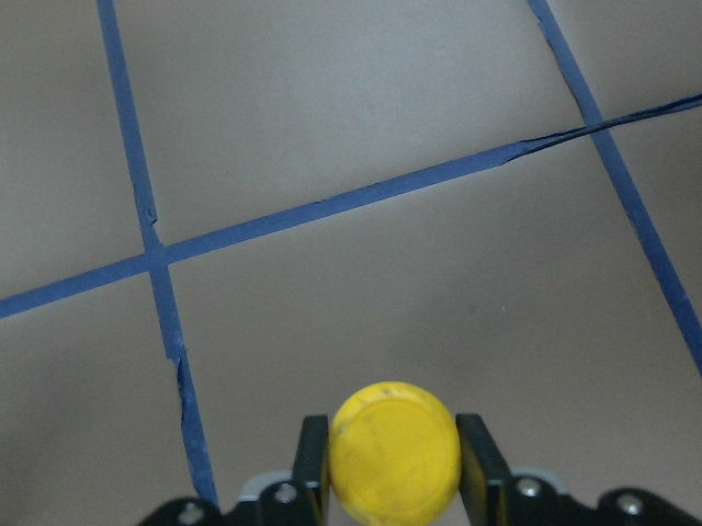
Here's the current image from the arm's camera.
Operator: distance camera the yellow button
Give it in mm. No need to be exact. Reply in plain English.
Robot: Maybe 140 millimetres.
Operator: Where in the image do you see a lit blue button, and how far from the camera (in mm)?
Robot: I don't see a lit blue button.
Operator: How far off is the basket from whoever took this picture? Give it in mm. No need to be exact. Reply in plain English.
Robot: I can't see the basket here.
